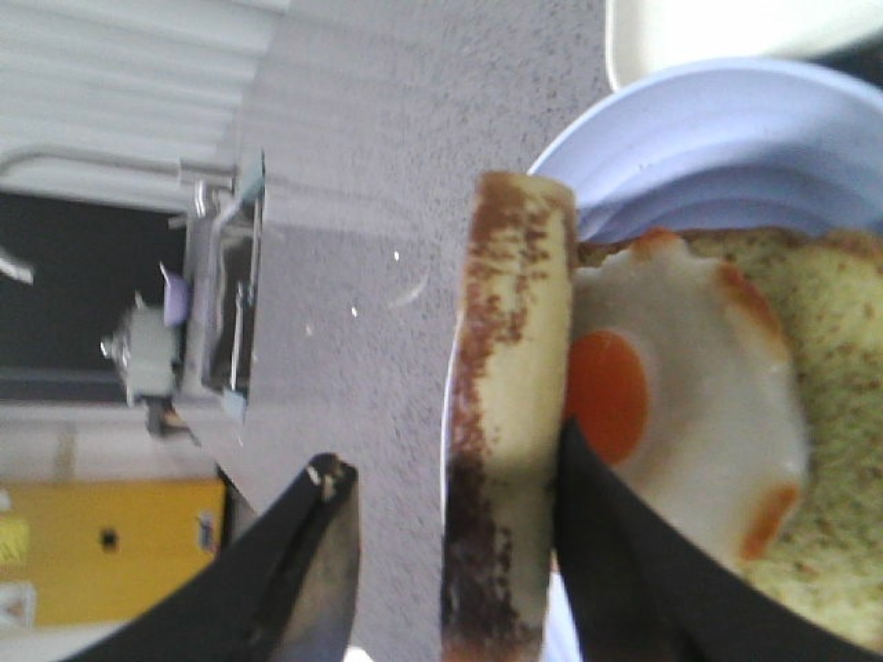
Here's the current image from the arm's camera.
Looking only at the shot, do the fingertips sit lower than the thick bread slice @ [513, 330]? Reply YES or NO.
YES.
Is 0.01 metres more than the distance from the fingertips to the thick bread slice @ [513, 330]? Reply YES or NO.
NO.
